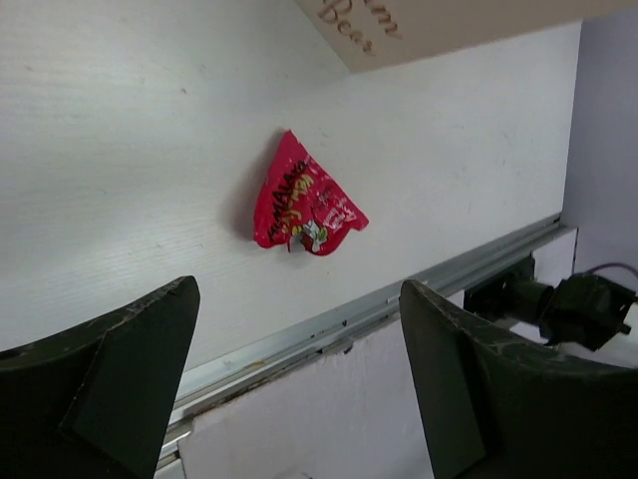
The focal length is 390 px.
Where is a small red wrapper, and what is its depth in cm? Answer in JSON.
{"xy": [302, 204], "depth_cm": 29.1}
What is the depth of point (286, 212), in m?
0.291
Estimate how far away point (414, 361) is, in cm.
12.8
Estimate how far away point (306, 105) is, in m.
0.303
